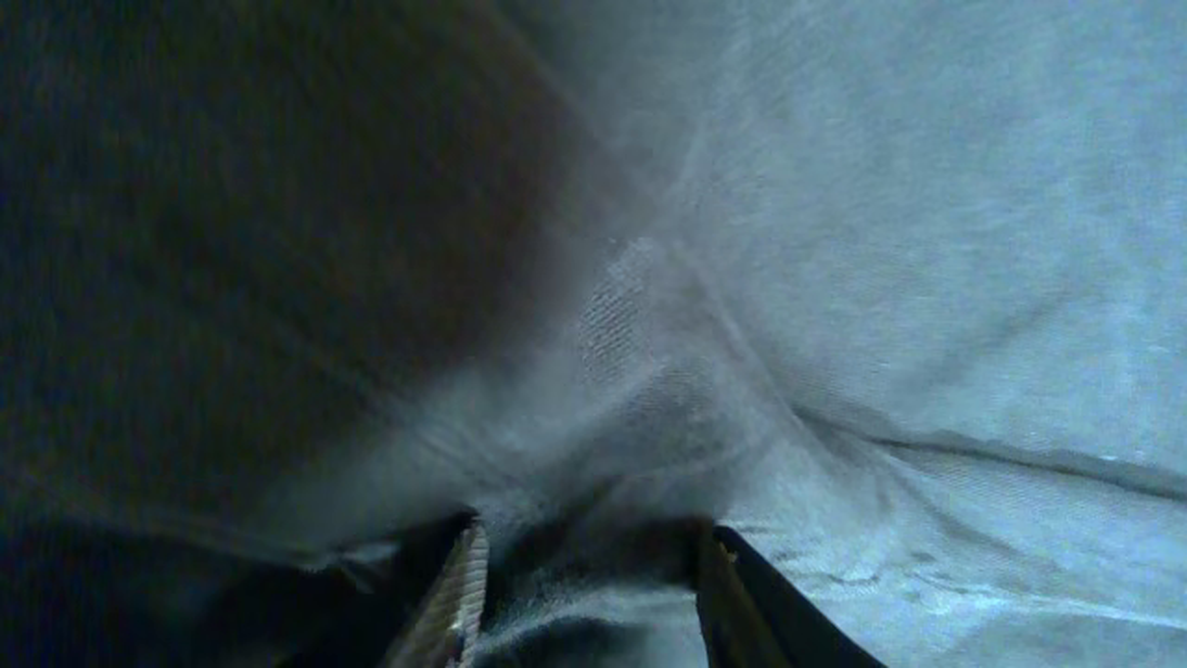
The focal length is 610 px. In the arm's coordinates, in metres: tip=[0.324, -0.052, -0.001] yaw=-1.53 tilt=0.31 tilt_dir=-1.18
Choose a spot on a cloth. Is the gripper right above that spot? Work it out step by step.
Cloth: pixel (603, 268)
Going straight down, the gripper lands at: (573, 512)
Error right in the image ≈ 0.004 m
Error up in the image ≈ 0.044 m
Image right, in the arm's axes = (cos(yaw), sin(yaw)) = (cos(-1.53), sin(-1.53)) = (0.041, -0.999)
Image up, in the arm's axes = (-sin(yaw), cos(yaw)) = (0.999, 0.041)
Move = error right × image right + error up × image up = 0.004 × (0.041, -0.999) + 0.044 × (0.999, 0.041) = (0.044, -0.002) m
Goal = tip + move = (0.324, -0.052) + (0.044, -0.002) = (0.368, -0.054) m
Length of the move = √(0.044² + (-0.002)²) = 0.044 m
Lined up (within 0.02 m)? 0.044 ≥ 0.02, so no
